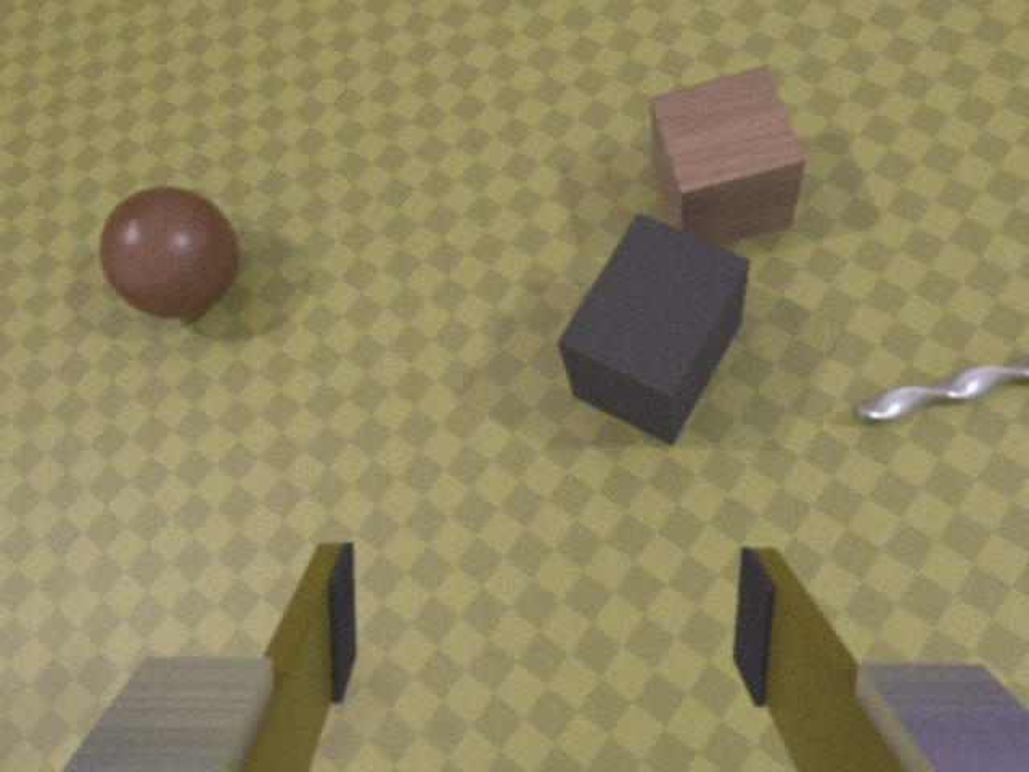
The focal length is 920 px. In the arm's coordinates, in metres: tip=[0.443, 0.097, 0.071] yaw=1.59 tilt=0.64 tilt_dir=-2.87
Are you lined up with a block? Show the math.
Block: at (655, 327)
Going straight down, the gripper lands at: (600, 665)
Gap right in the image ≈ 0.020 m
Gap up in the image ≈ 0.082 m
Image right, in the arm's axes = (cos(yaw), sin(yaw)) = (cos(1.59), sin(1.59)) = (-0.019, 1.000)
Image up, in the arm's axes = (-sin(yaw), cos(yaw)) = (-1.000, -0.019)
Move = gap right · image right + gap up · image up = 0.020 · (-0.019, 1.000) + 0.082 · (-1.000, -0.019) = (-0.082, 0.018) m
Target = tip + move = (0.443, 0.097) + (-0.082, 0.018) = (0.361, 0.115) m
Distance to move = √((-0.082)² + 0.018²) = 0.084 m
Lined up (within 0.02 m)? 0.084 ≥ 0.02, so no
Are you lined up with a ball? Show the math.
Ball: at (169, 253)
Going straight down, the gripper lands at: (600, 665)
Gap right in the image ≈ -0.126 m
Gap up in the image ≈ 0.117 m
Image right, in the arm's axes = (cos(yaw), sin(yaw)) = (cos(1.59), sin(1.59)) = (-0.019, 1.000)
Image up, in the arm's axes = (-sin(yaw), cos(yaw)) = (-1.000, -0.019)
Move = gap right · image right + gap up · image up = -0.126 · (-0.019, 1.000) + 0.117 · (-1.000, -0.019) = (-0.115, -0.128) m
Target = tip + move = (0.443, 0.097) + (-0.115, -0.128) = (0.328, -0.031) m
Distance to move = √((-0.115)² + (-0.128)²) = 0.172 m
Lined up (within 0.02 m)? 0.172 ≥ 0.02, so no
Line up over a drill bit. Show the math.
Drill bit: at (947, 388)
Going straight down, the gripper lands at: (600, 665)
Gap right in the image ≈ 0.098 m
Gap up in the image ≈ 0.073 m
Image right, in the arm's axes = (cos(yaw), sin(yaw)) = (cos(1.59), sin(1.59)) = (-0.019, 1.000)
Image up, in the arm's axes = (-sin(yaw), cos(yaw)) = (-1.000, -0.019)
Move = gap right · image right + gap up · image up = 0.098 · (-0.019, 1.000) + 0.073 · (-1.000, -0.019) = (-0.075, 0.097) m
Target = tip + move = (0.443, 0.097) + (-0.075, 0.097) = (0.368, 0.194) m
Distance to move = √((-0.075)² + 0.097²) = 0.123 m
Lined up already (within 0.02 m)? 0.123 ≥ 0.02, so no
